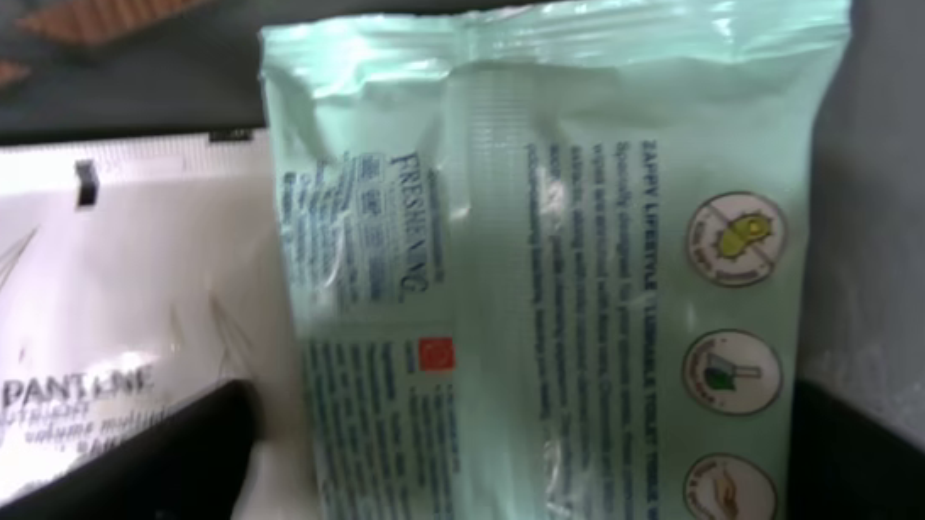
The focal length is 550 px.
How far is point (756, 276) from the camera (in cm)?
7.2
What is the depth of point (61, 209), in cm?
9.2
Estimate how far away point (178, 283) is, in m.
0.092
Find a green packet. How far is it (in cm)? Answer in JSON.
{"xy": [542, 156], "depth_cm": 7.6}
